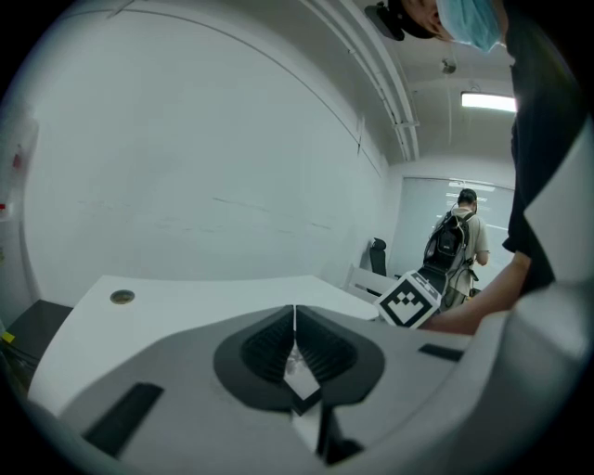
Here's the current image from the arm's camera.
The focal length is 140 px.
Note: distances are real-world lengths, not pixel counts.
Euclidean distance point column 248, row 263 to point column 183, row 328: 0.577 m
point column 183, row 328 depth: 0.209 m
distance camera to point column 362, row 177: 1.533 m
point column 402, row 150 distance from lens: 1.831 m
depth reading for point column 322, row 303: 0.475 m
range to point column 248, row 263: 0.782 m
